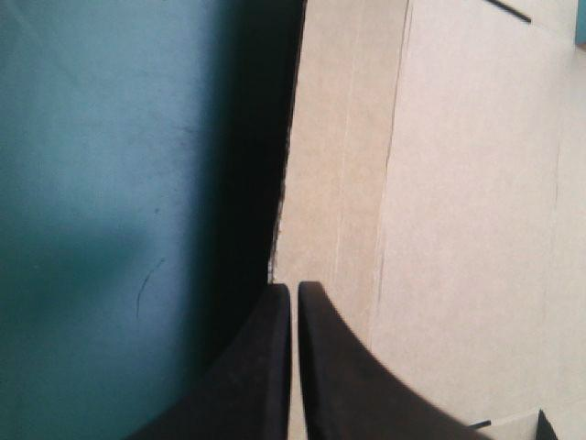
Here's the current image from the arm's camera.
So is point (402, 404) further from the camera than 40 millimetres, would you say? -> yes
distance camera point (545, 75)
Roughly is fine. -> 33 centimetres
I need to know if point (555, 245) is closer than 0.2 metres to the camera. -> no
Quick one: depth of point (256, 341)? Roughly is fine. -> 9 centimetres
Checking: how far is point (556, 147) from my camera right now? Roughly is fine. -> 34 centimetres
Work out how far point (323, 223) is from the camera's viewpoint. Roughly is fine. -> 22 centimetres
